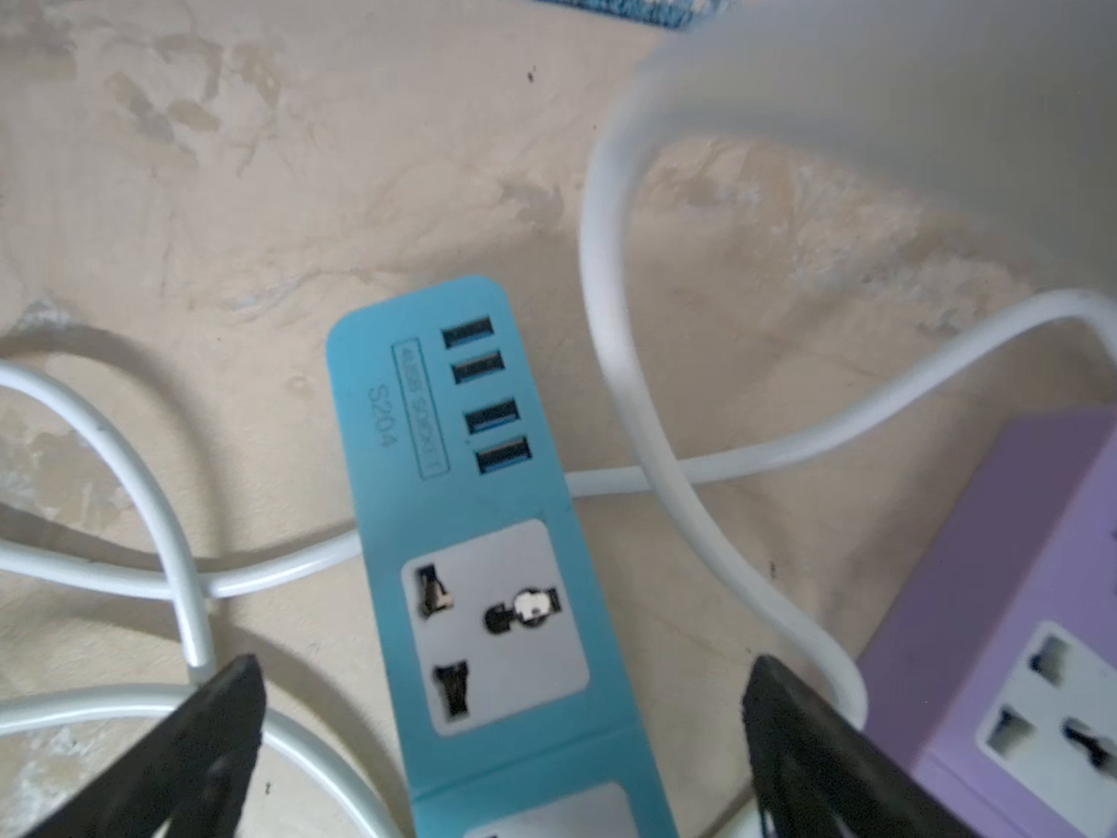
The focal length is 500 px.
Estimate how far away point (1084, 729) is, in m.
0.115
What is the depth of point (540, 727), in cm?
9.6
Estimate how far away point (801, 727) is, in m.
0.080
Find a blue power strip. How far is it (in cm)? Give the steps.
Location: (465, 466)
Edges: (376, 627), (592, 561)
Apparent span = √((592 - 376)² + (627 - 561)²) = 226 px
True span ≈ 4.6 cm
Distance from the camera = focal length × true span / apparent span = 500 × 4.6 / 226 = 10.2 cm
